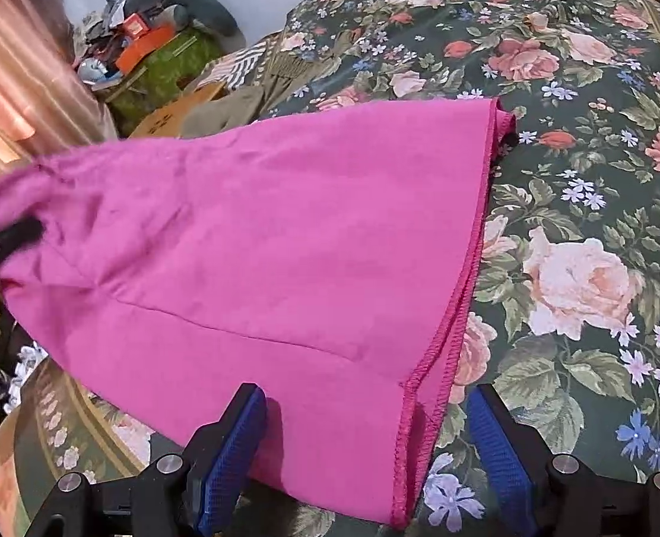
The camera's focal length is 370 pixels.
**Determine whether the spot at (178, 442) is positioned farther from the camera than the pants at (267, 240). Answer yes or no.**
no

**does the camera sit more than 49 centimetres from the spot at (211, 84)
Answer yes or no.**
yes

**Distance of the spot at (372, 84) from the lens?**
~29 centimetres

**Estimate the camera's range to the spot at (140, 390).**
~13 centimetres

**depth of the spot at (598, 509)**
~5 centimetres

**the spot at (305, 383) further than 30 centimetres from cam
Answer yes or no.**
no

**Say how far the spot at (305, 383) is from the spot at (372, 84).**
~27 centimetres

